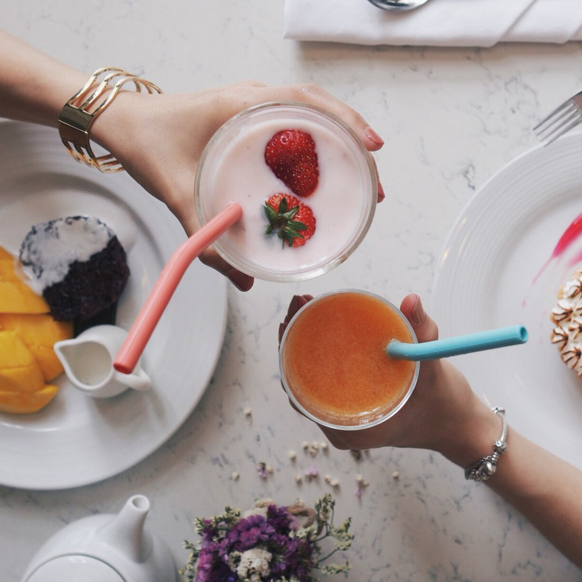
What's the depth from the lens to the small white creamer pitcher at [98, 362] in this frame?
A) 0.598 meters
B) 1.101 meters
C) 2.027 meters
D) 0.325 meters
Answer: A
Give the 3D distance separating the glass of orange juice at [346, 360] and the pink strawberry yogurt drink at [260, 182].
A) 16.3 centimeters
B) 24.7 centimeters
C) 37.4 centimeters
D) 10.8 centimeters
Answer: D
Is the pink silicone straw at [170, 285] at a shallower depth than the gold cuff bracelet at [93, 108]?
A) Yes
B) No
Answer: A
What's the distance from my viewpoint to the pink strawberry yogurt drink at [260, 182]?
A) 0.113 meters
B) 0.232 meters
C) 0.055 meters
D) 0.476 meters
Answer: D
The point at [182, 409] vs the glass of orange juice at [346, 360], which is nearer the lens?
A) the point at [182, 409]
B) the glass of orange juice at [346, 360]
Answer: B
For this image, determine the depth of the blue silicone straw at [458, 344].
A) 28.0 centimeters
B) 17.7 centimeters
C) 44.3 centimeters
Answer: C
